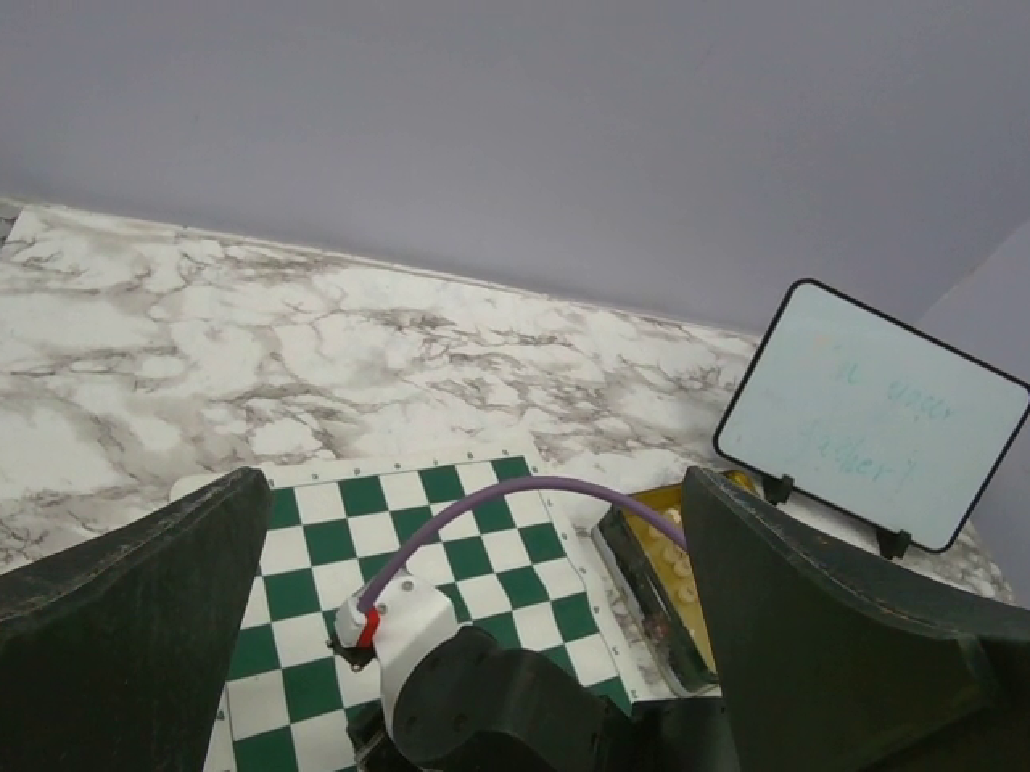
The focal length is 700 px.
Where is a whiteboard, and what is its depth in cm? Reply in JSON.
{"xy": [873, 414], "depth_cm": 74.9}
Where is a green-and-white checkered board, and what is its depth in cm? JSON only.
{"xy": [351, 505], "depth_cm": 58.8}
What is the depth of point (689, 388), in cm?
85.0
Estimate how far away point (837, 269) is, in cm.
92.4
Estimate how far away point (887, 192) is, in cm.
83.5
